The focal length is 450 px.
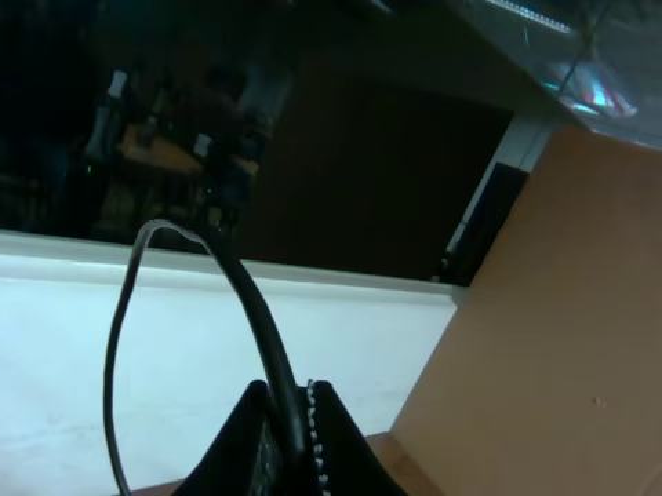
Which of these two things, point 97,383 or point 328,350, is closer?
point 97,383

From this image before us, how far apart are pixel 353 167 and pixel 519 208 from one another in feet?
1.198

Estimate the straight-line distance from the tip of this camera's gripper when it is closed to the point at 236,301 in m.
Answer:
0.518

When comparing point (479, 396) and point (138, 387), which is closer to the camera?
point (138, 387)

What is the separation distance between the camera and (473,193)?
3.387 ft

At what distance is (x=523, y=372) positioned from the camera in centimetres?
88.2

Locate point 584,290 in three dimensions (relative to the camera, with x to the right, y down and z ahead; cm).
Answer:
(43.8, 7.3, 81.9)

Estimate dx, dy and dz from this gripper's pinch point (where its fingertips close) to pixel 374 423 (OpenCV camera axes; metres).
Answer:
(0.106, 0.367, 0.938)

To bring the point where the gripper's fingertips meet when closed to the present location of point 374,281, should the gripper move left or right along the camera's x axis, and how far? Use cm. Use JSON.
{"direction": "right", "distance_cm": 8.7}

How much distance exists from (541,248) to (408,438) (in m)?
0.515

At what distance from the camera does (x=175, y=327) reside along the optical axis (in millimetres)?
553

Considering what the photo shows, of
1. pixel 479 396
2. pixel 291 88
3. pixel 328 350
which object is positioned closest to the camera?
pixel 291 88

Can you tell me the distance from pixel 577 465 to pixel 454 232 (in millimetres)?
499

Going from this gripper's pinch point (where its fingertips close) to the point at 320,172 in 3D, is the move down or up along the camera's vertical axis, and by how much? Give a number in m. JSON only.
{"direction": "up", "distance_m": 0.160}

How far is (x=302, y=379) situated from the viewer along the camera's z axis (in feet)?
2.550

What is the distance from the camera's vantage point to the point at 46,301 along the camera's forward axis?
434 millimetres

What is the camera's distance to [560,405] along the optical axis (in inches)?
32.56

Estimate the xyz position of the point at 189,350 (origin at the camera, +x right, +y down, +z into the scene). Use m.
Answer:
(-0.191, 0.138, 0.587)

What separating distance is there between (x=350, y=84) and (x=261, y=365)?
1.527 feet

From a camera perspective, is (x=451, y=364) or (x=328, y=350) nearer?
(x=328, y=350)

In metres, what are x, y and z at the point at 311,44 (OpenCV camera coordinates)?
(-0.030, -0.294, 0.647)

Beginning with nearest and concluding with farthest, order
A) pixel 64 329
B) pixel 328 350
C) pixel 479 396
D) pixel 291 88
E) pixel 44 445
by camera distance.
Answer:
pixel 64 329 < pixel 44 445 < pixel 291 88 < pixel 328 350 < pixel 479 396

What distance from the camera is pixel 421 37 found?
2.474 ft

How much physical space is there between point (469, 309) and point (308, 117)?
548 millimetres

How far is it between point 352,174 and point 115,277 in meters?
0.457

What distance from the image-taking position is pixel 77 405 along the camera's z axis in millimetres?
516

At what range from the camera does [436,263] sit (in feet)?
3.510
